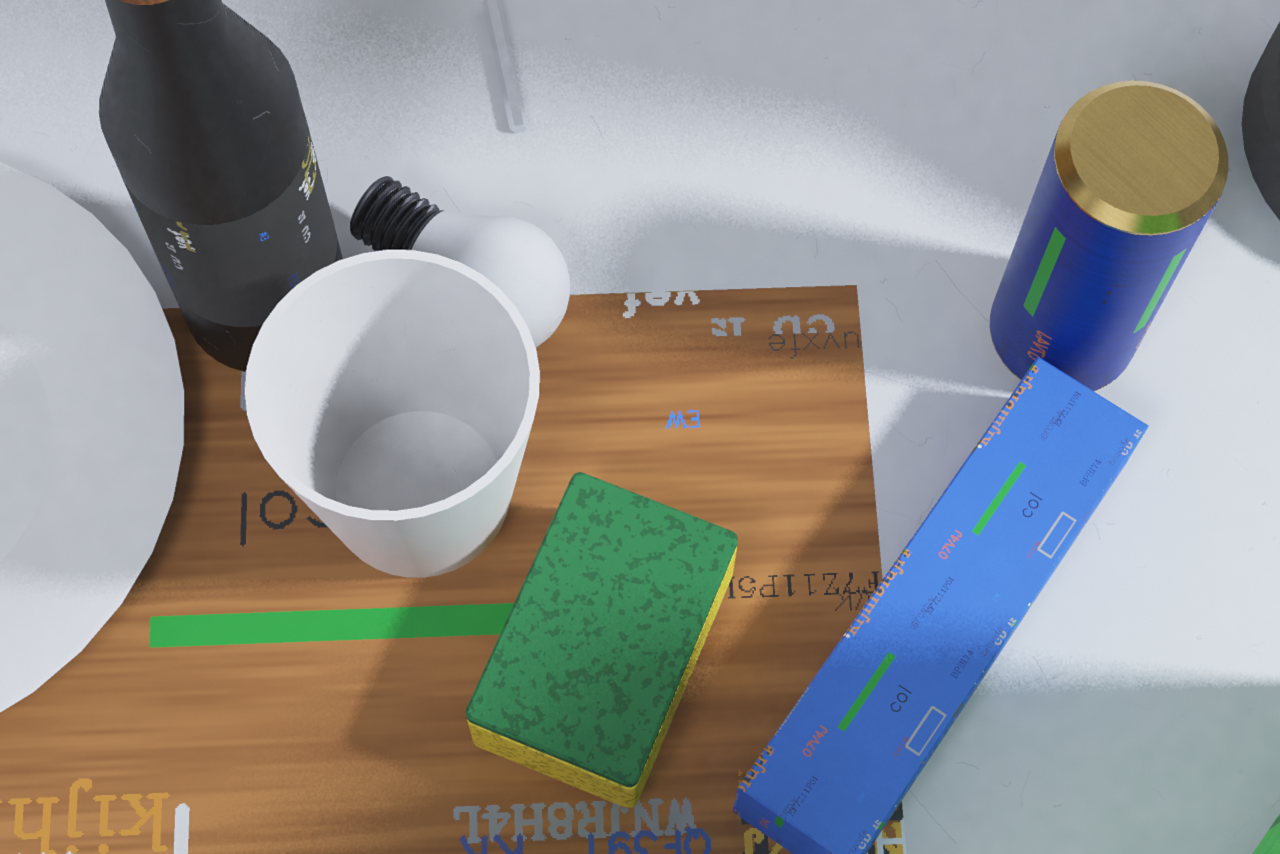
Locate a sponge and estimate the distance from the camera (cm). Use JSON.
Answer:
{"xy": [602, 639], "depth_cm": 69.8}

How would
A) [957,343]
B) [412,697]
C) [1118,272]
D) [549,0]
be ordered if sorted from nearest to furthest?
[1118,272]
[412,697]
[957,343]
[549,0]

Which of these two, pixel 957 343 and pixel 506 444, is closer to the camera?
pixel 506 444

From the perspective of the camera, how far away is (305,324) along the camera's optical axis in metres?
0.690

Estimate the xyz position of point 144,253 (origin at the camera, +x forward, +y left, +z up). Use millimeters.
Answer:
(791, 180, 63)

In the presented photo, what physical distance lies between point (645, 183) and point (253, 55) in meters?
0.206

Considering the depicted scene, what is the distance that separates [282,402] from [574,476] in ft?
0.324

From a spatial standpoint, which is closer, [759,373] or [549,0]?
[759,373]

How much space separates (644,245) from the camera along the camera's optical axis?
0.794 metres

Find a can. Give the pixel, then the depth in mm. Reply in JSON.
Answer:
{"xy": [1107, 230], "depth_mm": 656}

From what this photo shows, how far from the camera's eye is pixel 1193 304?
0.787m

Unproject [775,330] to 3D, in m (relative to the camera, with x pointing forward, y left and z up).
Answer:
(0.782, -0.049, 0.035)

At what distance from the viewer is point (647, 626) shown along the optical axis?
0.700 metres

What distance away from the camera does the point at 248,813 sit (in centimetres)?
71.5

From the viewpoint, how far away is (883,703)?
692 millimetres

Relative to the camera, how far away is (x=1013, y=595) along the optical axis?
0.706 m

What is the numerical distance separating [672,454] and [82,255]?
222mm

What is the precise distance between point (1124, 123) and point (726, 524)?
19.6 cm

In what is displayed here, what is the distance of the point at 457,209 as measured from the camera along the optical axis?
0.799 meters
